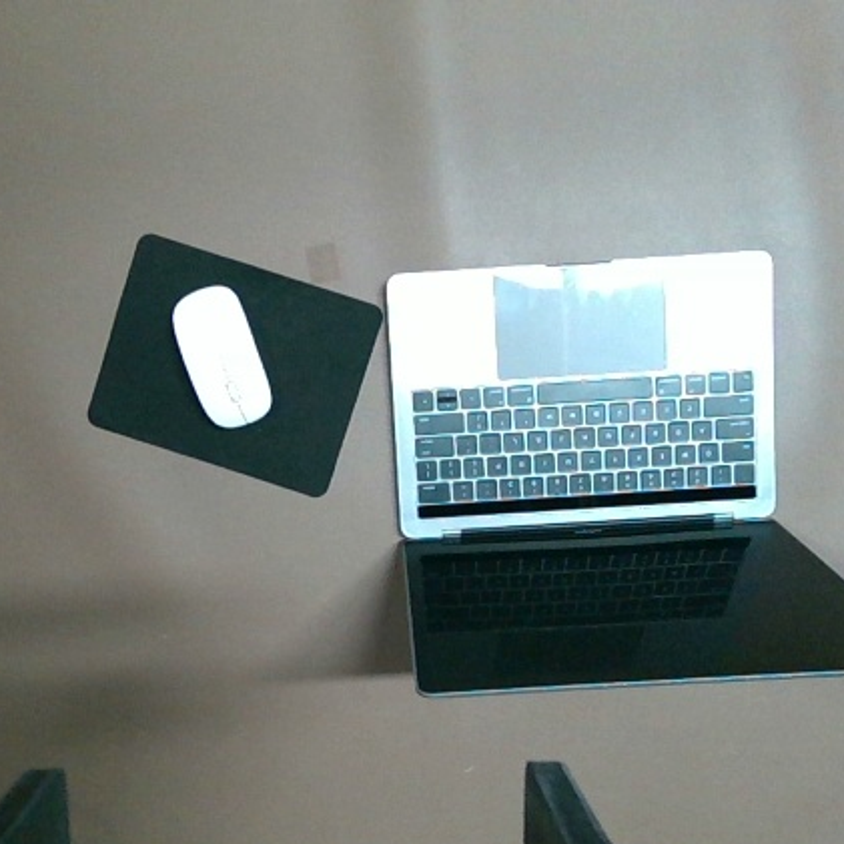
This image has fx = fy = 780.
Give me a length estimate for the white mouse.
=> around 11.3 centimeters
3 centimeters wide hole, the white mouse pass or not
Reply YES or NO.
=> NO
